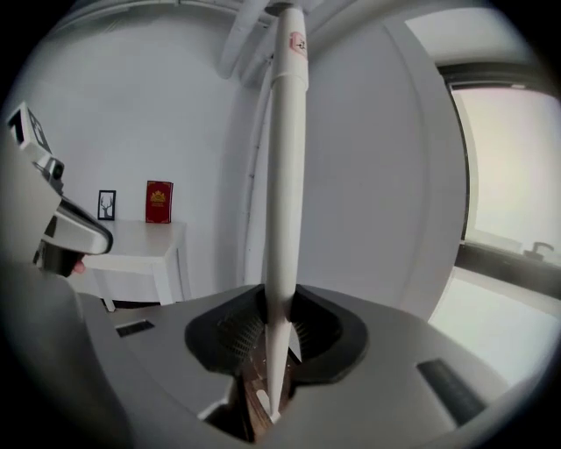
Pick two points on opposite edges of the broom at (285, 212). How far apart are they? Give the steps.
Actual size: about 2.2 cm
Edge pixels: (266, 212), (301, 213)
Size in pixels = sqrt((301 - 266)^2 + (213 - 212)^2) = 35 px
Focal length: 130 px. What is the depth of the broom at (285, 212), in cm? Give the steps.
Depth = focal length * actual size / size in pixels = 130 * 2.2 / 35 = 8.2 cm
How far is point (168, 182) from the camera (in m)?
0.675
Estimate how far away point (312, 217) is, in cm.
59.3
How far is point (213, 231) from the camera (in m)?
0.913
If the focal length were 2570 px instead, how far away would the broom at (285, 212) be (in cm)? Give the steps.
Depth = focal length * actual size / size in pixels = 2570 * 2.2 / 35 = 161.5 cm
